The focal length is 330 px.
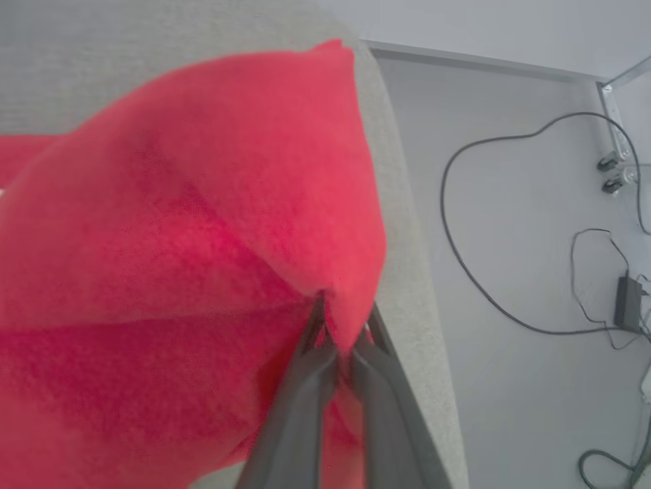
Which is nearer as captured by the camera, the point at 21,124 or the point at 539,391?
the point at 21,124

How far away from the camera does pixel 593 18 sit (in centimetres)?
51.5

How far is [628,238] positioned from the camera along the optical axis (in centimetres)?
68.5

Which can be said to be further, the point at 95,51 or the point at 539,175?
the point at 539,175

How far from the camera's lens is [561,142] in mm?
683

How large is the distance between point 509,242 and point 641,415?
18.20 inches

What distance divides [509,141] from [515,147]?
1.8 cm

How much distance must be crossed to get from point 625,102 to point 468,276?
0.588 meters

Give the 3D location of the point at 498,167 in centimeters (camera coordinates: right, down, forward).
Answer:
(33.1, -14.7, 62.7)

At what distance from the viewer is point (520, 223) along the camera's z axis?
24.26 inches

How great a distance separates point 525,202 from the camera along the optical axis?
24.72 inches

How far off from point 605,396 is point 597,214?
0.363m

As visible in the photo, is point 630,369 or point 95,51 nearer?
point 95,51

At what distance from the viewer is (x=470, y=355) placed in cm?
55.7

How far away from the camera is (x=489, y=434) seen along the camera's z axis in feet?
1.816

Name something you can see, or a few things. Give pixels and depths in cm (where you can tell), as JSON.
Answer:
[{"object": "garment", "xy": [173, 238]}, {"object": "pale floor", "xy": [512, 407], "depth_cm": 56.0}, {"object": "looping black cable", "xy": [443, 203]}, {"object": "small black adapter", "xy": [628, 303], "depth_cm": 65.8}]

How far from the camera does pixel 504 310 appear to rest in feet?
1.904

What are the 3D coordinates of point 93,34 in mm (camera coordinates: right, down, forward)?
(-154, -139, 219)
